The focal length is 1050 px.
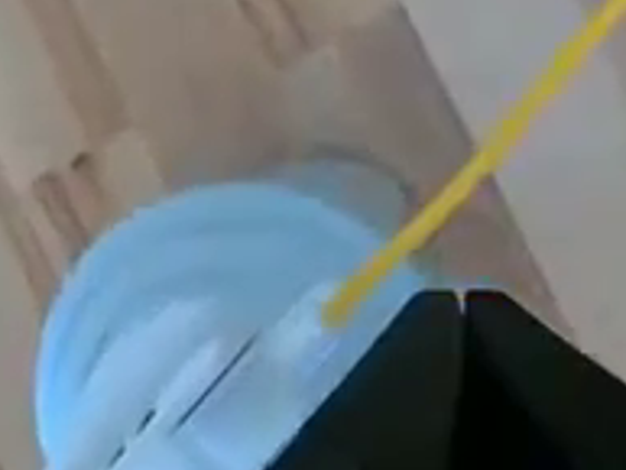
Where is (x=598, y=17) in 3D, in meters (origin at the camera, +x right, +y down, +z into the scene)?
(0.084, -0.064, 0.302)

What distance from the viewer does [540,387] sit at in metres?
0.081

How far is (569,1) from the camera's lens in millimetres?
307

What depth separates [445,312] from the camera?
96 mm

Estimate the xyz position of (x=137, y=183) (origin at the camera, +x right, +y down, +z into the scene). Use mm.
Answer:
(-54, -16, 328)

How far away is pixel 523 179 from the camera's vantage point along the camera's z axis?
31.4cm

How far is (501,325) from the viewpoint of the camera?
0.093 meters

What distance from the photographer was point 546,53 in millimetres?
309

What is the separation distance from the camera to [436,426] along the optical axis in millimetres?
73

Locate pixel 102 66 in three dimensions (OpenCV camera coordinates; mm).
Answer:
(-65, -52, 326)

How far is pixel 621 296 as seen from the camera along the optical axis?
31.5 cm

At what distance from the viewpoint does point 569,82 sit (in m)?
0.310

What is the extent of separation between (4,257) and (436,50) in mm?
149
